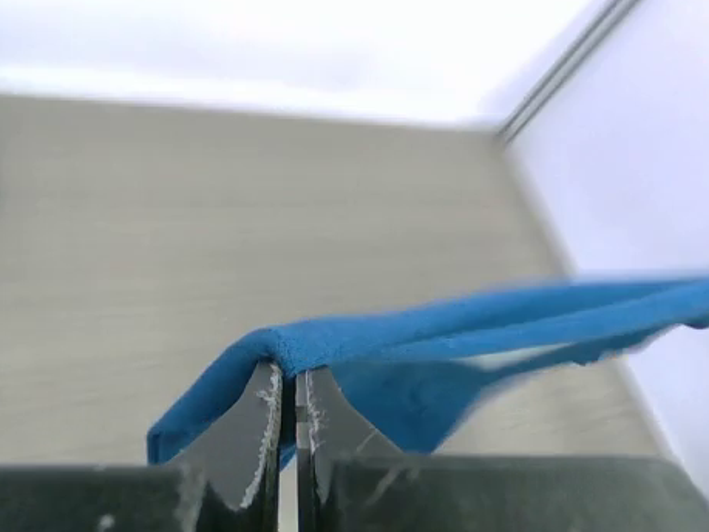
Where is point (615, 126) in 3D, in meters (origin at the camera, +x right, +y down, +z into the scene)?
(0.421, -0.226, 1.020)

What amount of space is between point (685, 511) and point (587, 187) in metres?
1.108

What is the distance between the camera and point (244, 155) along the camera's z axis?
0.844 m

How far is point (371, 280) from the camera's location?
2.674 ft

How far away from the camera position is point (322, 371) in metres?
0.128

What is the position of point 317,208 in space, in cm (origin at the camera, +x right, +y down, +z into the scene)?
(-5.3, -8.0, 84.7)

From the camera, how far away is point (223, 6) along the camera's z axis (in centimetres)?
76.8

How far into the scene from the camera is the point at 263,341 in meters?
0.143

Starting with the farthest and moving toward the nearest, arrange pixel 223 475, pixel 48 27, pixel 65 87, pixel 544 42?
pixel 544 42 > pixel 65 87 > pixel 48 27 > pixel 223 475

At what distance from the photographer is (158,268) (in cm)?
69.0

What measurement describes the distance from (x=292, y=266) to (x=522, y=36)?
0.553 meters

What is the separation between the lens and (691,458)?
92.8 centimetres

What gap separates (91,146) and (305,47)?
328 mm

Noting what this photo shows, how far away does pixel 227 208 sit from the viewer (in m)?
0.781

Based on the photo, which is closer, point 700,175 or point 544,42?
point 700,175

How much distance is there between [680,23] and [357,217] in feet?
1.802

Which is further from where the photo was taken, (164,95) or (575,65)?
(575,65)

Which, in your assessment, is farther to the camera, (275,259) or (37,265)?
(275,259)

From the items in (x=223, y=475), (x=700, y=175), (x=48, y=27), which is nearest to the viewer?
(x=223, y=475)

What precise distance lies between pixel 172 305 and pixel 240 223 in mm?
154

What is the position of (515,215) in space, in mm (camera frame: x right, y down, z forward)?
(263, -82, 1026)

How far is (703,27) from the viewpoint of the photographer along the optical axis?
897mm

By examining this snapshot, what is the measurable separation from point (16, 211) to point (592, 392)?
0.789 m
